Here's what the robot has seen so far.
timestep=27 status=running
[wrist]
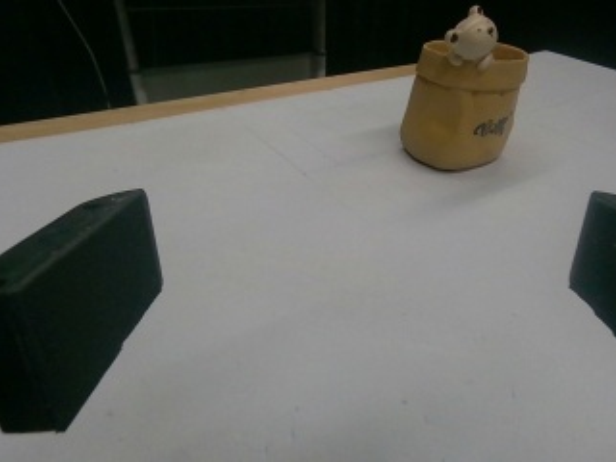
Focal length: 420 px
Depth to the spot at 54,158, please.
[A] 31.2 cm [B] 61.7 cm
[A] 31.2 cm
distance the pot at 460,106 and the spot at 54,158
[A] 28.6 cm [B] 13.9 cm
[A] 28.6 cm
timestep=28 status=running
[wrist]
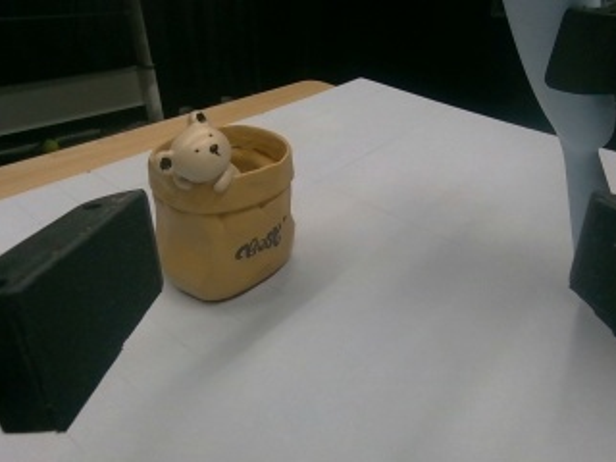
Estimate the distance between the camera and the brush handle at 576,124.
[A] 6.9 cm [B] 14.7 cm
[B] 14.7 cm
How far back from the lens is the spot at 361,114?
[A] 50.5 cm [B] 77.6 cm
[A] 50.5 cm
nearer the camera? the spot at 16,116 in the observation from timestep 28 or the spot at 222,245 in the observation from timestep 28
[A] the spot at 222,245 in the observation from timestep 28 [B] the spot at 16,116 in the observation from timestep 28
[A] the spot at 222,245 in the observation from timestep 28
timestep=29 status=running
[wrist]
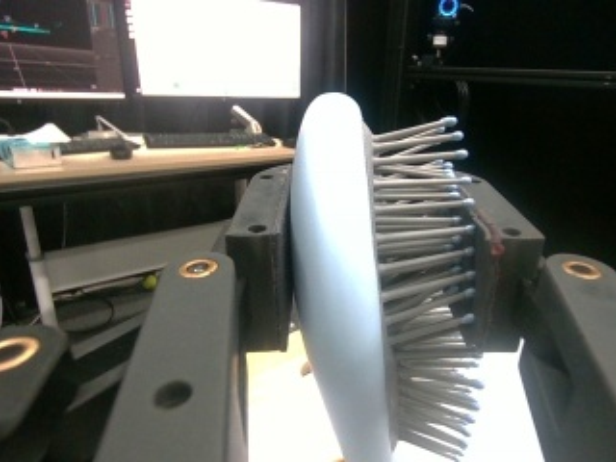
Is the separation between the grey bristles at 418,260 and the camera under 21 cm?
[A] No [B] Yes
[B] Yes
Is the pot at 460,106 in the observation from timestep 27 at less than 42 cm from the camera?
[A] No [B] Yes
[B] Yes
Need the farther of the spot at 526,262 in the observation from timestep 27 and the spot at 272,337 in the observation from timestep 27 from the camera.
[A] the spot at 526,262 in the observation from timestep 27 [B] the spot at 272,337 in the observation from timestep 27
[A] the spot at 526,262 in the observation from timestep 27
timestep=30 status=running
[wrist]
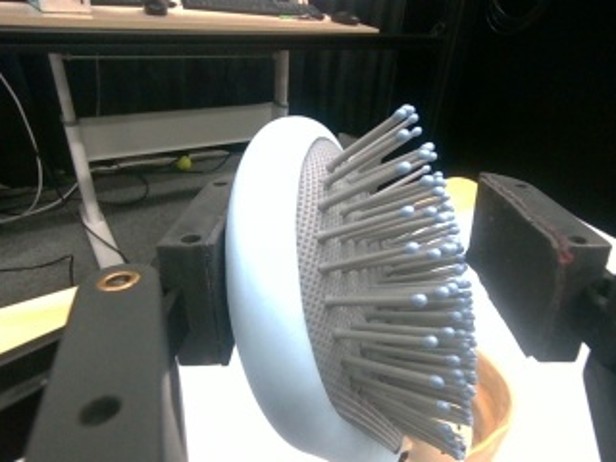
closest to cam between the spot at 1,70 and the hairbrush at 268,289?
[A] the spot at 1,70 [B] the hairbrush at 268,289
[B] the hairbrush at 268,289
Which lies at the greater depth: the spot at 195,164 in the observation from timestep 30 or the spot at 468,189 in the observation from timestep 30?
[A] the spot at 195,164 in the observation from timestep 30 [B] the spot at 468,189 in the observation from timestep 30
[A] the spot at 195,164 in the observation from timestep 30
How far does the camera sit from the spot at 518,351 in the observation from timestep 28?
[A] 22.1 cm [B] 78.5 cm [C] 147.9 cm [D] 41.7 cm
[A] 22.1 cm
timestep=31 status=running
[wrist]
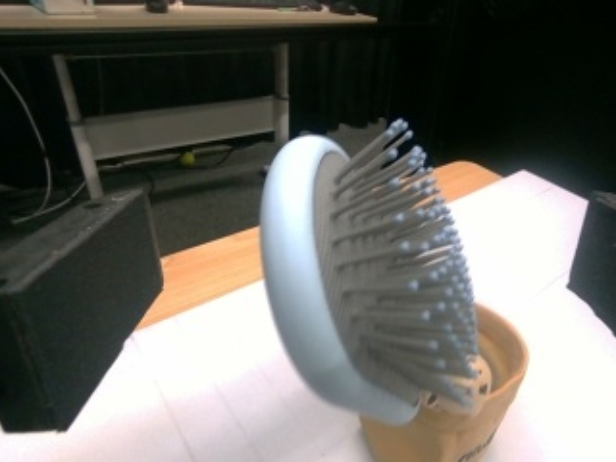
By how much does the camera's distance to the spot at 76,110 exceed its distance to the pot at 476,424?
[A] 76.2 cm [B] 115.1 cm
[B] 115.1 cm
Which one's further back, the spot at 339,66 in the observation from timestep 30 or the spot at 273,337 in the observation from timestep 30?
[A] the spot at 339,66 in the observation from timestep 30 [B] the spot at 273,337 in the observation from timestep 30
[A] the spot at 339,66 in the observation from timestep 30
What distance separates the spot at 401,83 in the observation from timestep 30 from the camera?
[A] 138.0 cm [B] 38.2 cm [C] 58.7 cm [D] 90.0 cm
[A] 138.0 cm
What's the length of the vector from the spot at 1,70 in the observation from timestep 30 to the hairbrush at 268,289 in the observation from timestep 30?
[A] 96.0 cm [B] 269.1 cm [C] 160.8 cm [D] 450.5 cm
[C] 160.8 cm
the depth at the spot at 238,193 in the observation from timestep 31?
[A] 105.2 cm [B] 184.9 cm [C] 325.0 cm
[B] 184.9 cm
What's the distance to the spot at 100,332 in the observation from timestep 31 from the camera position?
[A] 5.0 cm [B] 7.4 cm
[B] 7.4 cm
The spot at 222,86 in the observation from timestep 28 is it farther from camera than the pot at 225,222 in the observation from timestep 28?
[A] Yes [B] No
[A] Yes
